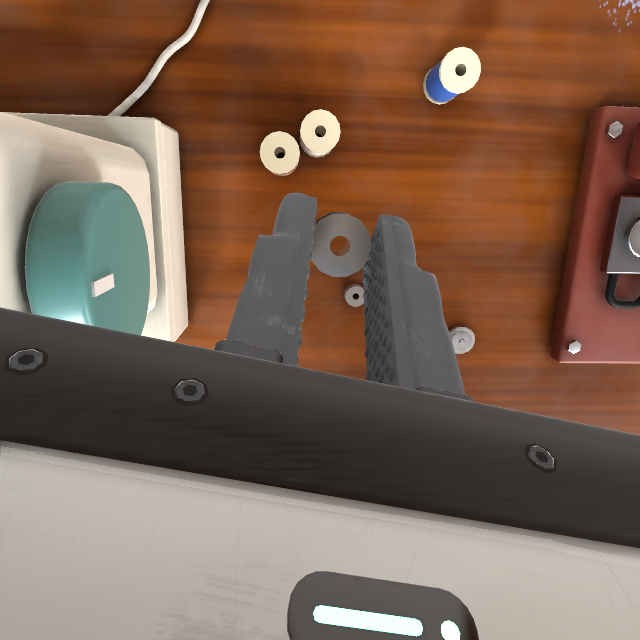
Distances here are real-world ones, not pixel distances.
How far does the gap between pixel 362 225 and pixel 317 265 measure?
0.019 m

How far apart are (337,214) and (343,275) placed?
1.9 cm

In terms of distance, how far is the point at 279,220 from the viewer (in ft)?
0.418

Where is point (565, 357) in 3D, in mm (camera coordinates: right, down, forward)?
(247, 38, 457)

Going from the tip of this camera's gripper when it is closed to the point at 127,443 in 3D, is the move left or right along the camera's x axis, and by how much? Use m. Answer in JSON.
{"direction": "left", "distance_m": 0.029}

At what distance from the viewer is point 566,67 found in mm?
403

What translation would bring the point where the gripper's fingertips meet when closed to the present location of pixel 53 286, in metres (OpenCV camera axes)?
(-0.111, 0.016, 0.028)

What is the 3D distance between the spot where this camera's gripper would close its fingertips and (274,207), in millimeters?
287

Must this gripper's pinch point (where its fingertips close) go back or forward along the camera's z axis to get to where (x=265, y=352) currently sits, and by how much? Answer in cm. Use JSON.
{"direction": "back", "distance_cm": 6.8}

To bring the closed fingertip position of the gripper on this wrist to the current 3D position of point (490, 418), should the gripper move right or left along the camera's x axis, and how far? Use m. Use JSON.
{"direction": "right", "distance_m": 0.019}

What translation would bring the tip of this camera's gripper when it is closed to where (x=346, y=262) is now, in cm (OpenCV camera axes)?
(0.2, 1.1, -0.3)

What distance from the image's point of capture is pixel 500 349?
0.473 metres

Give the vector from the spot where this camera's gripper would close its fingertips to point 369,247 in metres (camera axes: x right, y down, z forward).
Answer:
(0.009, 0.006, -0.004)

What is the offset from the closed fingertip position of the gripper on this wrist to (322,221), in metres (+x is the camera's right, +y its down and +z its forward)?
(-0.006, -0.002, -0.007)

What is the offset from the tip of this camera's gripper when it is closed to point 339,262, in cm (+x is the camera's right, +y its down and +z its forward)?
(-0.1, 1.1, -0.3)

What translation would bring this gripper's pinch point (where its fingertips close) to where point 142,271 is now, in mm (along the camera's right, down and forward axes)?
(-102, 3, 95)

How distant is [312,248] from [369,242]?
0.060 ft

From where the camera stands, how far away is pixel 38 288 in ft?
0.581

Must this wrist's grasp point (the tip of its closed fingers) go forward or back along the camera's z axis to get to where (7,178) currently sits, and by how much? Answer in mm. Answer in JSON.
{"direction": "forward", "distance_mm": 21}

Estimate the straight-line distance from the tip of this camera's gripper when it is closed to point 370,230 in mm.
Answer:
291
